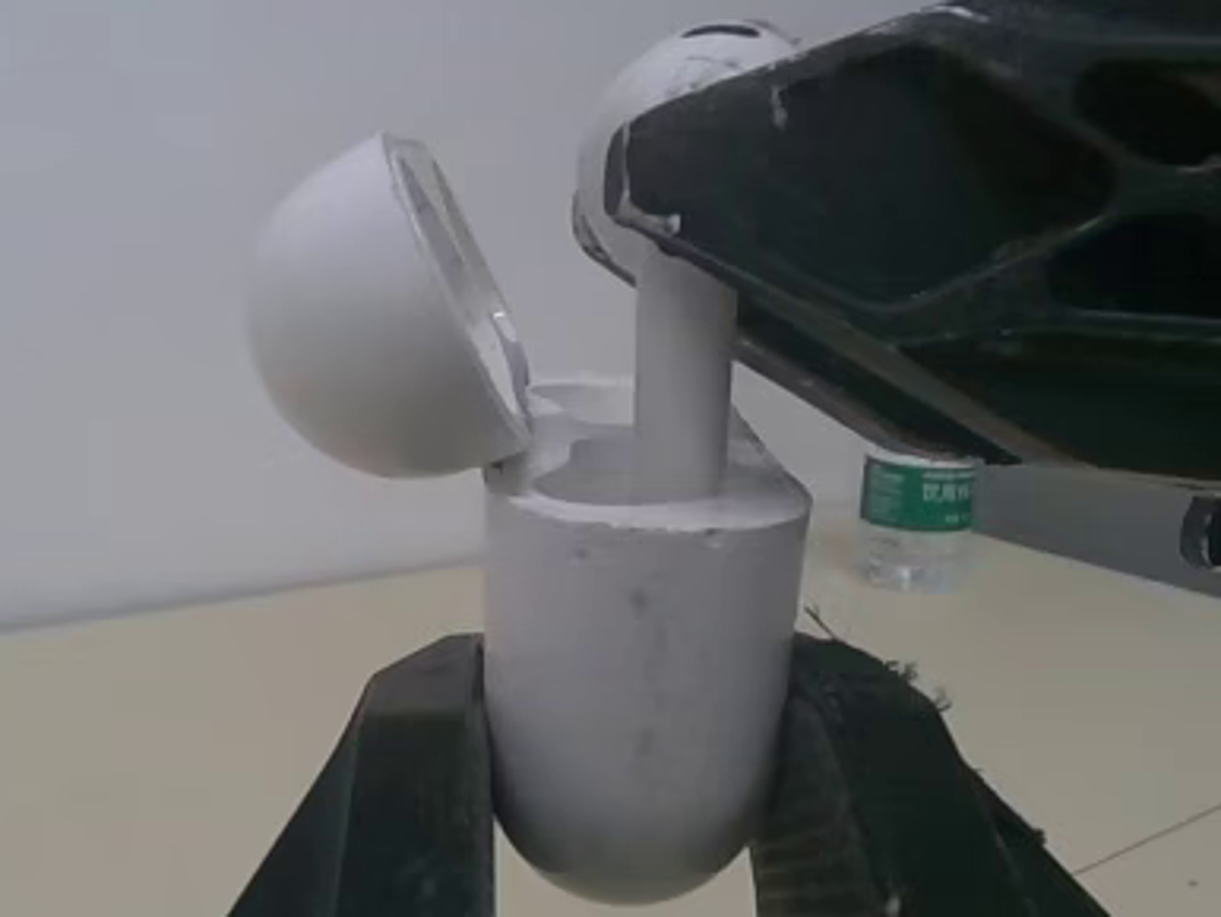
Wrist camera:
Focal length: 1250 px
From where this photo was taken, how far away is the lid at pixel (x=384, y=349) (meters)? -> 0.073 meters
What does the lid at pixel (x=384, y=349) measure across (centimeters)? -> 1.6 centimeters
